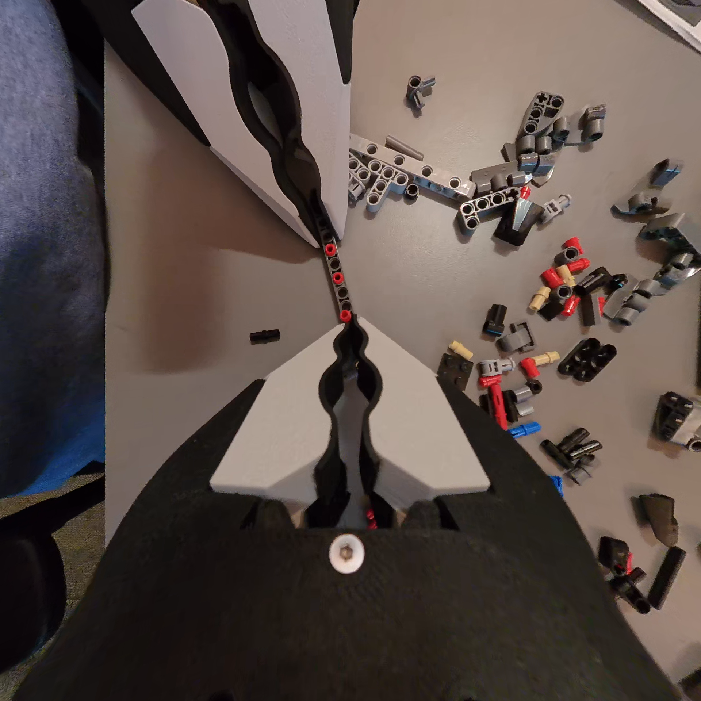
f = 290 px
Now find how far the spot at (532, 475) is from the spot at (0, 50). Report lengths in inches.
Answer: I'd say 11in.
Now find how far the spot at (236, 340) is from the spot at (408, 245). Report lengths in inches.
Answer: I'd say 4in.
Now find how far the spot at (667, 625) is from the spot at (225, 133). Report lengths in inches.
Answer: I'd say 12in.
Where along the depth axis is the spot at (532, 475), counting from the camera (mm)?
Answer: About 66mm.
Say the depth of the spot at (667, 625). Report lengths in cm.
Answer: Around 14cm.
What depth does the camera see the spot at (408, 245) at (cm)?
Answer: It's roughly 16cm from the lens.
